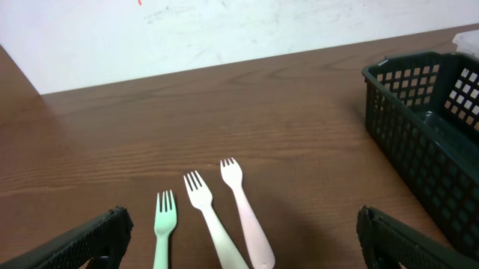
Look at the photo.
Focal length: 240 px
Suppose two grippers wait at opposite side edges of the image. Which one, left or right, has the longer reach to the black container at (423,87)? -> left
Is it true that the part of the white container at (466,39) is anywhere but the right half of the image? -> no
